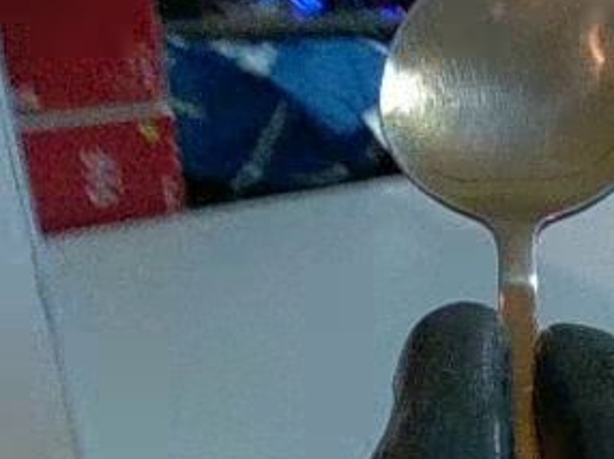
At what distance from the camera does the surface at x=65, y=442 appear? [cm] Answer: around 13.5 centimetres
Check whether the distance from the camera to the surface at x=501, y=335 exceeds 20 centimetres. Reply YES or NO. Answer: NO
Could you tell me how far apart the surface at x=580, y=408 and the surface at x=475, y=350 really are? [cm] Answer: around 1.5 centimetres
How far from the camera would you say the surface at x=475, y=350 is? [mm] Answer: around 87 millimetres
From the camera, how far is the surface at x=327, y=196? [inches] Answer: around 31.7 inches
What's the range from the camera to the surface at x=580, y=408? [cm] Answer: around 7.4 centimetres
